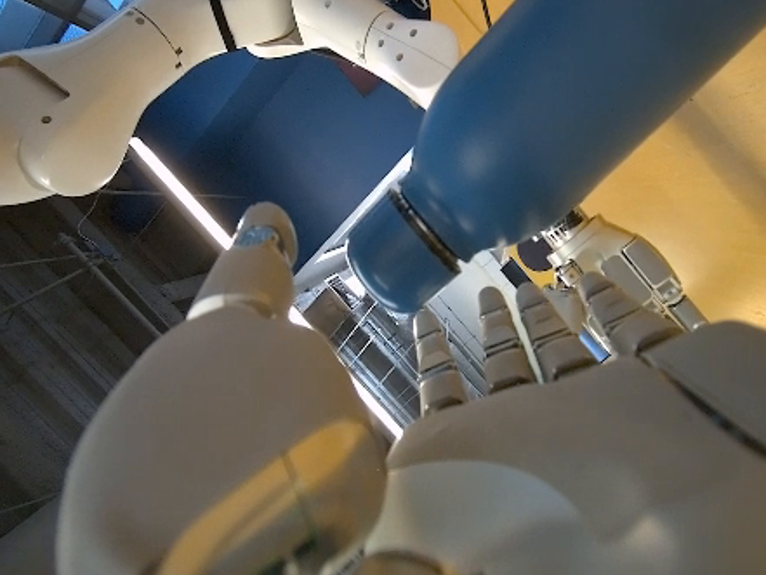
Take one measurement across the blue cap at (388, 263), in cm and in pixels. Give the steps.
Actual span ≈ 2.7 cm
Edges: (364, 286), (419, 236)
Span in the image = √((419 - 364)² + (286 - 236)²) = 74 px
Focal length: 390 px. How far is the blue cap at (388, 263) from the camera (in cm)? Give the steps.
Depth = focal length · actual span / span in the image = 390 · 2.7 / 74 = 14.2 cm
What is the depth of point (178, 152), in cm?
344.1
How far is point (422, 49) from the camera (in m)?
0.41
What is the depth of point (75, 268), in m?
2.85
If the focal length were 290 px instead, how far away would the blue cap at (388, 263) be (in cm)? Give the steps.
Depth = focal length · actual span / span in the image = 290 · 2.7 / 74 = 10.6 cm
